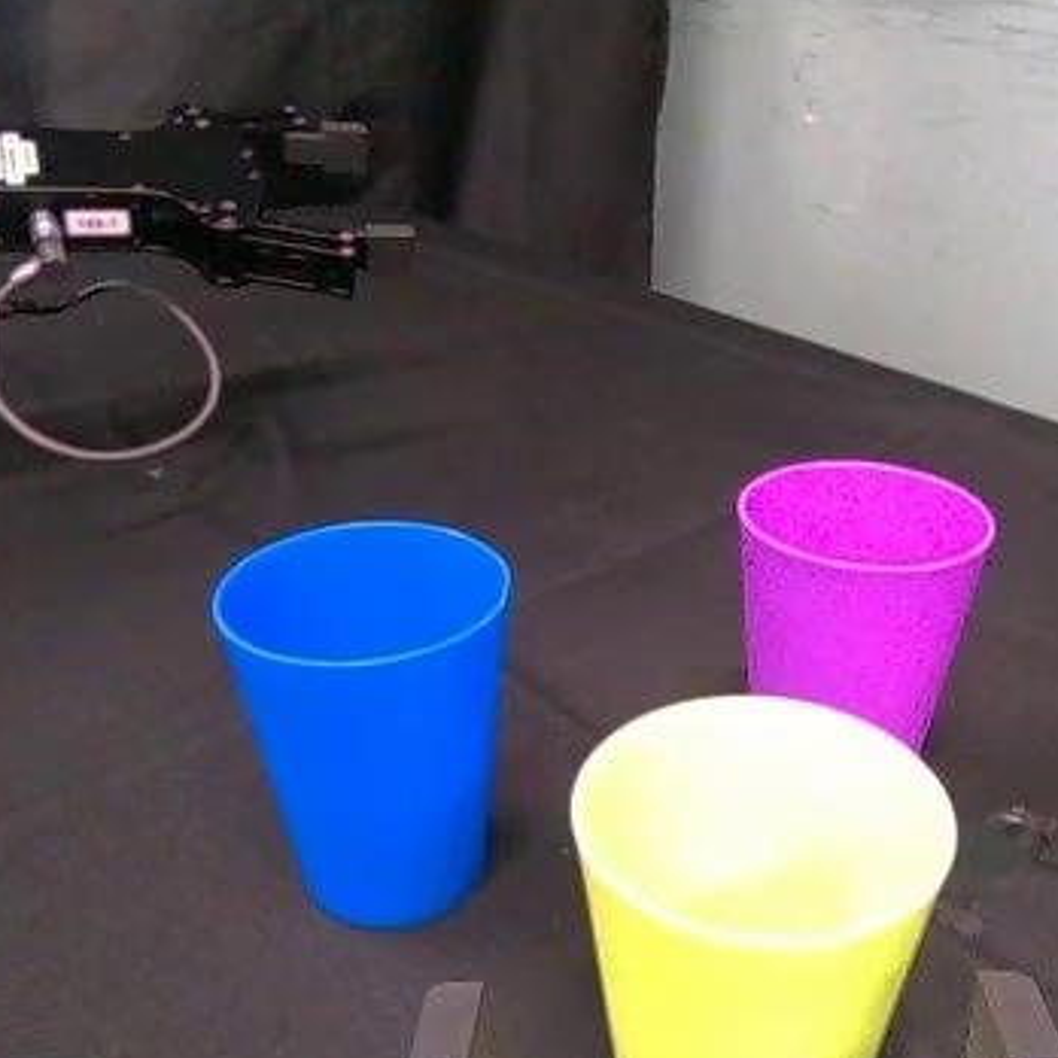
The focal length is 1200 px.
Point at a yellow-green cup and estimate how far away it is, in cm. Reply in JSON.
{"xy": [761, 937], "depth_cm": 17.3}
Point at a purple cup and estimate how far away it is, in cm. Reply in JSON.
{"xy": [861, 597], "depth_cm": 27.7}
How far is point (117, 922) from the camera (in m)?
0.284
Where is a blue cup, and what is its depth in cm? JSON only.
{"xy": [372, 712], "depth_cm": 24.0}
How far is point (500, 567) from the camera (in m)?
0.270
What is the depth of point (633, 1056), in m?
0.209
